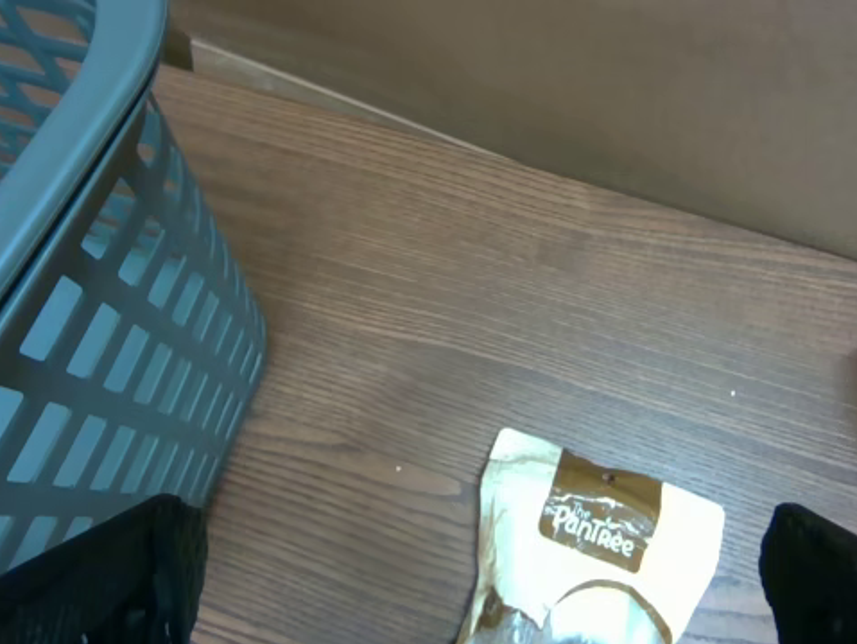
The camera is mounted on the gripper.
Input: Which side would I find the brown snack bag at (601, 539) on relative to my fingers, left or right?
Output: Right
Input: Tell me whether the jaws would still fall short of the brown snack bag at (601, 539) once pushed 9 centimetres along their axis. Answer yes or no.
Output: Yes
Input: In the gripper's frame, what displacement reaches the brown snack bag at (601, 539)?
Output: Right 7.6 centimetres, down 20.3 centimetres, forward 19.2 centimetres
